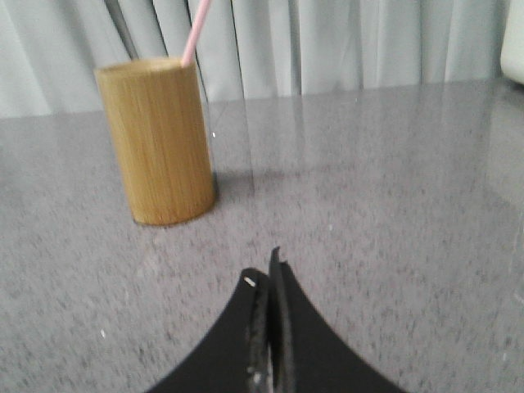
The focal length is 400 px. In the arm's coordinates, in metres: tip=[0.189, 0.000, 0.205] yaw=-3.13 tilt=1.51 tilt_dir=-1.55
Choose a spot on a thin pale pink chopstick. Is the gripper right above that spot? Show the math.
Thin pale pink chopstick: pixel (197, 26)
Going straight down, the gripper lands: below the image
Gap right in the image ≈ -0.046 m
Gap up in the image ≈ 0.259 m
Image right, in the arm's axes = (cos(yaw), sin(yaw)) = (cos(-3.13), sin(-3.13)) = (-1.000, -0.012)
Image up, in the arm's axes = (-sin(yaw), cos(yaw)) = (0.012, -1.000)
Move = gap right · image right + gap up · image up = -0.046 · (-1.000, -0.012) + 0.259 · (0.012, -1.000) = (0.049, -0.258) m
Target = tip + move = (0.189, 0.000) + (0.049, -0.258) = (0.238, -0.258) m
Distance to move = √(0.049² + (-0.258)²) = 0.263 m
Lined up (within 0.02 m)? 0.263 ≥ 0.02, so no
